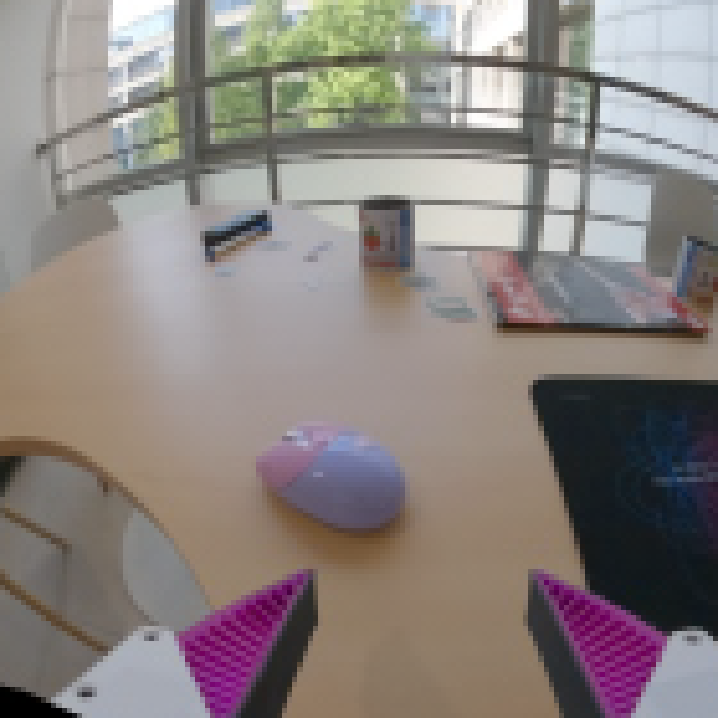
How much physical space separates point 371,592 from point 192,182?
2070 millimetres

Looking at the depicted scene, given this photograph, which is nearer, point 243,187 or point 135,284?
point 135,284

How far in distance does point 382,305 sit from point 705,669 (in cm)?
45.9

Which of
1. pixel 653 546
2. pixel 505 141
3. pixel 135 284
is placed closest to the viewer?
pixel 653 546

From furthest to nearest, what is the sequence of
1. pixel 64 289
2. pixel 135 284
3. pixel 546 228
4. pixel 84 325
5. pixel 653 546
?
1. pixel 546 228
2. pixel 64 289
3. pixel 135 284
4. pixel 84 325
5. pixel 653 546

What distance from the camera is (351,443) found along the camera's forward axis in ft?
0.89

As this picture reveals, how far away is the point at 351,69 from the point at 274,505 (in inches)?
70.22

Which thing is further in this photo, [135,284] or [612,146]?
[612,146]

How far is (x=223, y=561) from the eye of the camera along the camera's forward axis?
244 mm

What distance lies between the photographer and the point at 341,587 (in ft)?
0.74

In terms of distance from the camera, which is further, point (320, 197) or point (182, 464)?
point (320, 197)

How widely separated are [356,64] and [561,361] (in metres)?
1.61

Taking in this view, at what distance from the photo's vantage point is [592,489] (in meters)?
0.26

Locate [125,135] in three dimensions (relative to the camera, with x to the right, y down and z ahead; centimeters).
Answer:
(-119.4, -113.6, 178.5)

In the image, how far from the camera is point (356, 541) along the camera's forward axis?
25.2 centimetres

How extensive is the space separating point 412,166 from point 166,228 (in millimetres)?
1174

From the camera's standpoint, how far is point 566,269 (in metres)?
0.56

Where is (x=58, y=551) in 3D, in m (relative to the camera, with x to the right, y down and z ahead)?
(-1.003, 0.563, 1.095)

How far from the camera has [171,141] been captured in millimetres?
1804

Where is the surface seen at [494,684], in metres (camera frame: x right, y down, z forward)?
(0.062, 0.158, 0.169)

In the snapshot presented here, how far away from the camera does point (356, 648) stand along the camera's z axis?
0.20m

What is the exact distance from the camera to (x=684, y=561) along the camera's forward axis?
0.20 meters

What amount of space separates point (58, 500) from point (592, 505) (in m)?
1.65
